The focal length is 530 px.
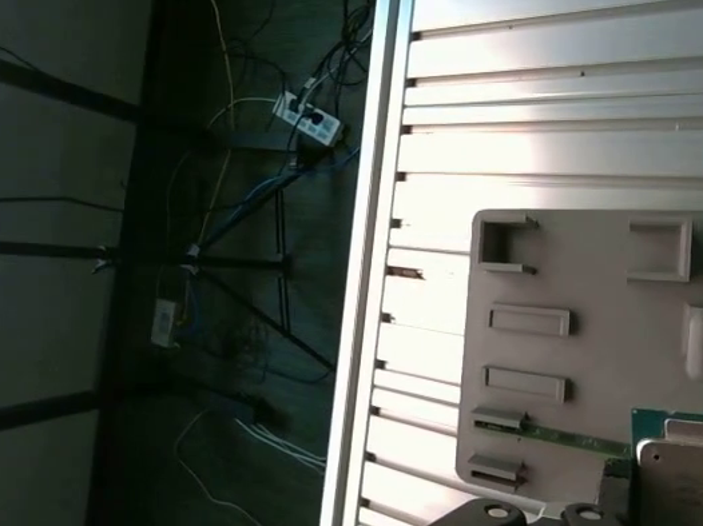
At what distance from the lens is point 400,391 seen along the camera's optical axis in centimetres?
38.1

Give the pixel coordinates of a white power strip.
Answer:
(312, 127)

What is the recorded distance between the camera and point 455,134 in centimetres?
38.0

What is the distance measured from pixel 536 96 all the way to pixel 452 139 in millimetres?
62

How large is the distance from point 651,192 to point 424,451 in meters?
0.23

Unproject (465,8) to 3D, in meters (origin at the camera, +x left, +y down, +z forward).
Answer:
(-0.081, -0.181, 0.376)

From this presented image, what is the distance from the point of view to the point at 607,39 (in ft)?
1.12

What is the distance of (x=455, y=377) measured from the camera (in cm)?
36.9

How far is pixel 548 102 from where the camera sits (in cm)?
35.7

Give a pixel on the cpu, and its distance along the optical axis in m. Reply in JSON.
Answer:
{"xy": [700, 507], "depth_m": 0.117}

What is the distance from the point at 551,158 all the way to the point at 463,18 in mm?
120

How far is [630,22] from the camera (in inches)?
13.28

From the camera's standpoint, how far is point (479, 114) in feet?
1.23

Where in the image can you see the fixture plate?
(607, 334)

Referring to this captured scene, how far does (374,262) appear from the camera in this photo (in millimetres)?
389

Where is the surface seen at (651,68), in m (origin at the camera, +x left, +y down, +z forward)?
(-0.187, -0.121, 0.332)

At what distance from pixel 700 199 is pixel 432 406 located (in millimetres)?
212
